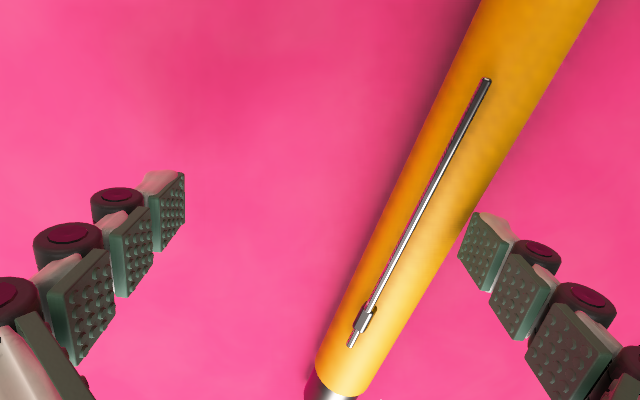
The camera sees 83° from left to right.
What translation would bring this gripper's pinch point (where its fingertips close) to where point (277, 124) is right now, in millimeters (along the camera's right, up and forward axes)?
(-23, 41, 17)

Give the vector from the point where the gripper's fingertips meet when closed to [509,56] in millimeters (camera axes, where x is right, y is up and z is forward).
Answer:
(62, 56, -25)

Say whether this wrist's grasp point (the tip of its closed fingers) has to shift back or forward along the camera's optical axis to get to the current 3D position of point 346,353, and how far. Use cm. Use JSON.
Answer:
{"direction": "forward", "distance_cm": 4.5}

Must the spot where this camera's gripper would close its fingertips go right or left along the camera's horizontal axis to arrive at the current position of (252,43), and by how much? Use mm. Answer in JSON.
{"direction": "left", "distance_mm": 32}

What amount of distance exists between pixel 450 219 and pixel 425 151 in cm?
3.1

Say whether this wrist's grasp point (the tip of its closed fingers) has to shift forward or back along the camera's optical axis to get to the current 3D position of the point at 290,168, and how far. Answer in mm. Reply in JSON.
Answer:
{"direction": "forward", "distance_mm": 27}

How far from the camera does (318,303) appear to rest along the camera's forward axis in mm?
213

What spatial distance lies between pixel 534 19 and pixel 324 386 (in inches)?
8.05

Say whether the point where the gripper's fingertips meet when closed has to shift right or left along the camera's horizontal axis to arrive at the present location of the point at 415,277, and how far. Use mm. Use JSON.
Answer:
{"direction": "right", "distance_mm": 41}

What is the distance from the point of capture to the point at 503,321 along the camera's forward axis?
4.76 inches

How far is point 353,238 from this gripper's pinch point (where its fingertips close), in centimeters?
4.9

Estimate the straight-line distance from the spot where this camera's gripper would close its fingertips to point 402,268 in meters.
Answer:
0.04

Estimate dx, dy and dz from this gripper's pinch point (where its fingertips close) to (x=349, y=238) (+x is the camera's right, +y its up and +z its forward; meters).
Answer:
(0.012, -0.014, 0.044)

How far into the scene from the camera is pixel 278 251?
0.646 feet

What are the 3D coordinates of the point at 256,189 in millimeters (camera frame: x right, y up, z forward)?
(-32, 5, 181)

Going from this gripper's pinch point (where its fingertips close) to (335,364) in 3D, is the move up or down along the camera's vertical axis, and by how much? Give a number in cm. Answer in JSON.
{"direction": "down", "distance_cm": 8.4}

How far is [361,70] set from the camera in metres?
0.16

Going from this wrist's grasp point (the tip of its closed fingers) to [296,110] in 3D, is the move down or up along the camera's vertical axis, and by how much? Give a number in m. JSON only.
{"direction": "up", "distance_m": 0.047}

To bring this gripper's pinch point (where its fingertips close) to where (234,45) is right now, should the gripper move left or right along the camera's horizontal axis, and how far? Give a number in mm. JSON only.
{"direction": "left", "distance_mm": 39}

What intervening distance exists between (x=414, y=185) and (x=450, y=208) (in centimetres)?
1.7
